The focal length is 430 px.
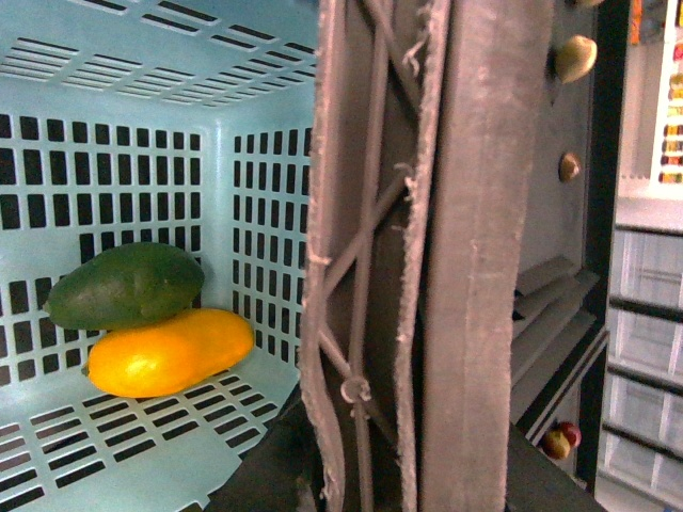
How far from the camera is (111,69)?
229mm

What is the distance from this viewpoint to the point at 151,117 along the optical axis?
0.961ft

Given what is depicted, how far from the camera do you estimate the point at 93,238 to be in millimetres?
281

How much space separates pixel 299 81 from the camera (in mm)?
250

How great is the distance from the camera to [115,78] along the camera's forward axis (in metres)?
0.245

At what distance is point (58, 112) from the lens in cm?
25.7

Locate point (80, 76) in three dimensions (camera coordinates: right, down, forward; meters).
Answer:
(-0.148, -0.105, 0.239)

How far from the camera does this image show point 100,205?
0.930ft

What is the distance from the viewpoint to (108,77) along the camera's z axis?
243 mm

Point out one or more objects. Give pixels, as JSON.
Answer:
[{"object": "frayed brown handle", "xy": [467, 256]}]
